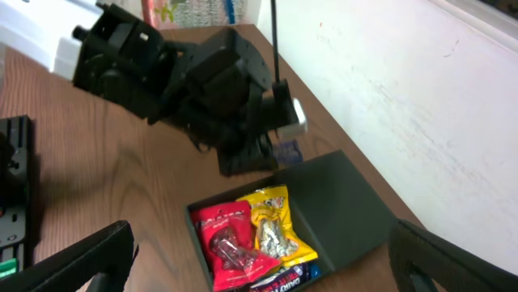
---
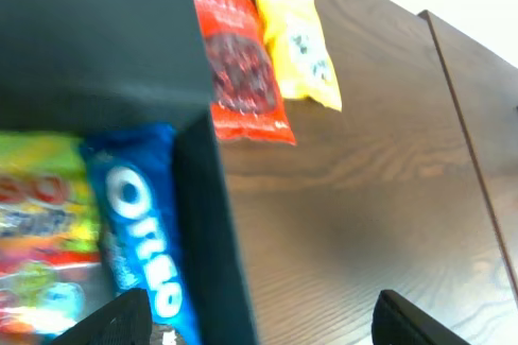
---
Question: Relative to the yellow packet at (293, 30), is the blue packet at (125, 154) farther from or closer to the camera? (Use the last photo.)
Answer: closer

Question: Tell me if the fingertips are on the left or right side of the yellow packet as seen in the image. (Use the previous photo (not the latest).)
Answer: left

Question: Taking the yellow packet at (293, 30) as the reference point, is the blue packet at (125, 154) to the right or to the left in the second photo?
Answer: left

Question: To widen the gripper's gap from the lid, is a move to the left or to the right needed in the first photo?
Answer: left

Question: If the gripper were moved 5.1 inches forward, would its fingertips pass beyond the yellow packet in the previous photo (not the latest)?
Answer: Nope.

